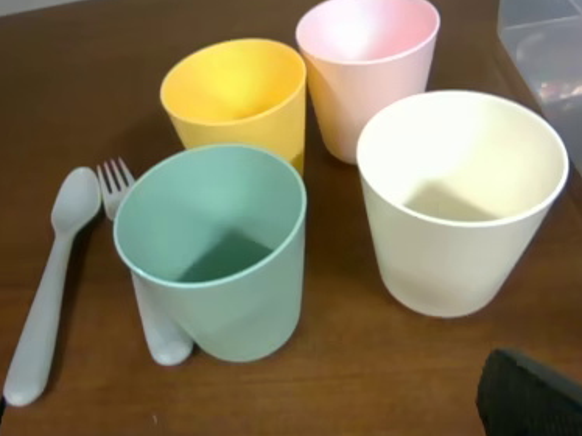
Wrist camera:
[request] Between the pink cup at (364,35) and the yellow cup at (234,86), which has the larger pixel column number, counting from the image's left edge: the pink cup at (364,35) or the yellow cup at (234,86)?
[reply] the pink cup
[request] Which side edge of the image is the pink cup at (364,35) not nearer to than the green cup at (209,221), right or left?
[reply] left
